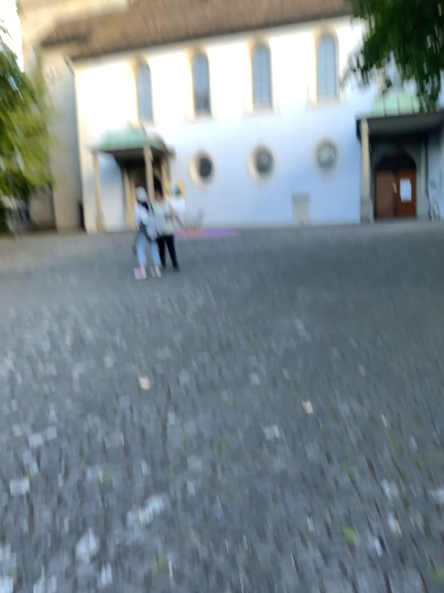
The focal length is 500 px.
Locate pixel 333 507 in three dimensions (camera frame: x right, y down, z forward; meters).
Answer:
(0.48, 0.93, 2.13)

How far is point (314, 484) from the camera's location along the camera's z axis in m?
2.32

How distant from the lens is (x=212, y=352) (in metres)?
4.60

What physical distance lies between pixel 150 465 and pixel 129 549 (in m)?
0.65

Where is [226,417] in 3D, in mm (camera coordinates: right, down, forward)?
(36, 811, 3176)

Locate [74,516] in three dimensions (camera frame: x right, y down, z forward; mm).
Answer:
(-657, 1011, 2219)

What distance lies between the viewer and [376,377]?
366cm

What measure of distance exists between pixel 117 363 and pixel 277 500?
8.31 feet

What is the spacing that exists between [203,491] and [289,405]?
3.61ft

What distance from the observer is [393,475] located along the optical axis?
92.2 inches

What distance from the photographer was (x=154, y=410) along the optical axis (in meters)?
3.37

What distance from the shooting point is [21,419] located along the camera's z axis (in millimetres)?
3396

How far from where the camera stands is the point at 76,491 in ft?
7.95

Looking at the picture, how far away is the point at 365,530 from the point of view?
6.45 feet

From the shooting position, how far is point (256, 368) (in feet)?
13.4

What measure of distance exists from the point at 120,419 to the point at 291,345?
196 cm

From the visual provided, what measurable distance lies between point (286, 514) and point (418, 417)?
123 centimetres
